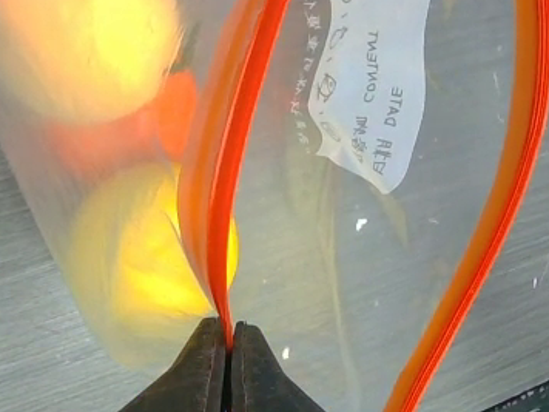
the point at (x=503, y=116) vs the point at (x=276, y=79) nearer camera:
point at (x=276, y=79)
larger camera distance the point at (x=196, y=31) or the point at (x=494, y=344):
point at (x=494, y=344)
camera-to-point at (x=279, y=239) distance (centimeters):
42.0
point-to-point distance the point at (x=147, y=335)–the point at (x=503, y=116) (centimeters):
32.2
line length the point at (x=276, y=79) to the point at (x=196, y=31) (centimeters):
6.1
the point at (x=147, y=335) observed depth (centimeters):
37.9
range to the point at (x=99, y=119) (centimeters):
35.4
